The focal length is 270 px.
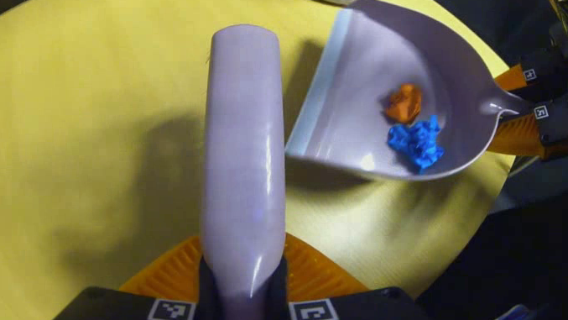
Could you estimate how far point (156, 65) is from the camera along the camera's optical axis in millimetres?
212

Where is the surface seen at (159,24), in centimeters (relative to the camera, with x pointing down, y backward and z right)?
(-16.0, -22.8, -13.0)

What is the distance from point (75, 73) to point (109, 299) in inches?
9.38

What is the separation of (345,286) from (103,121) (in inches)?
8.50

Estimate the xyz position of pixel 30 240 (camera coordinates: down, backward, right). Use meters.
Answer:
(0.091, -0.136, -0.195)

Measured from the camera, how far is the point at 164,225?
174mm

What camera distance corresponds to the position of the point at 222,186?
108 mm

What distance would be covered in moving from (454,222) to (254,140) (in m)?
0.238

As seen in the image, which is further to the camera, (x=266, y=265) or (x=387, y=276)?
(x=387, y=276)

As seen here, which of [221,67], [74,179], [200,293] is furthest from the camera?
[74,179]

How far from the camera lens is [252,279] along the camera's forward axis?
4.07 inches

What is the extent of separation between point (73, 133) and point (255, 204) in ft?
0.589

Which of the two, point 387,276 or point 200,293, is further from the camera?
point 387,276

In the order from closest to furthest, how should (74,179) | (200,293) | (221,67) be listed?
(200,293)
(221,67)
(74,179)

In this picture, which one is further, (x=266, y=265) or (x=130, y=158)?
(x=130, y=158)

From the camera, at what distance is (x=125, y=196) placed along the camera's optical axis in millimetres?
173

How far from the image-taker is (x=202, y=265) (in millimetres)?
107

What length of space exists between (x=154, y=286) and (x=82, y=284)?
12.3 cm

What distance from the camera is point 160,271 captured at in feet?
0.320

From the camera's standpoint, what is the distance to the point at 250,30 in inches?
4.96

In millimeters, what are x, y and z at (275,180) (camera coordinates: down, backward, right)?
(10, -115, -3)

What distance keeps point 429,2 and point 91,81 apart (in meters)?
0.600

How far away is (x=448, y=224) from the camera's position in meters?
0.227
